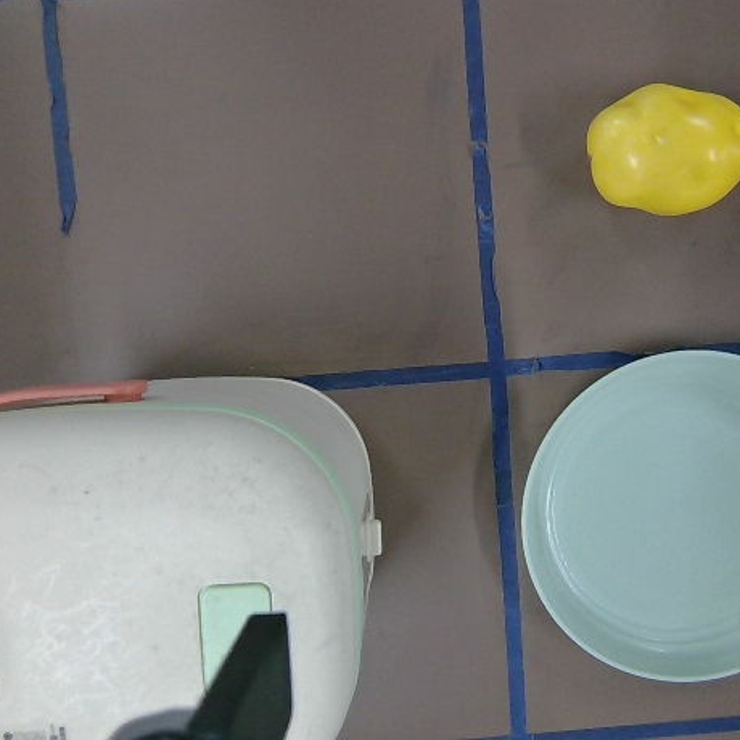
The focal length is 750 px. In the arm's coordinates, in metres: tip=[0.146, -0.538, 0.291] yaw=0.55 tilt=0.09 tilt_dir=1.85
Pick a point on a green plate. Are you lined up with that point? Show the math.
Green plate: pixel (690, 491)
Spot straight below the gripper: (467, 435)
Gap right in the image ≈ 0.135 m
Gap up in the image ≈ -0.037 m
Image right, in the arm's axes = (cos(yaw), sin(yaw)) = (cos(0.55), sin(0.55)) = (0.853, 0.523)
Image up, in the arm's axes = (-sin(yaw), cos(yaw)) = (-0.523, 0.853)
Move = gap right × image right + gap up × image up = 0.135 × (0.853, 0.523) + (-0.037) × (-0.523, 0.853) = (0.135, 0.039) m
New position = tip + move = (0.146, -0.538) + (0.135, 0.039) = (0.281, -0.499) m
Length of the move = √(0.135² + 0.039²) = 0.141 m
Lined up (within 0.02 m)? 0.141 ≥ 0.02, so no
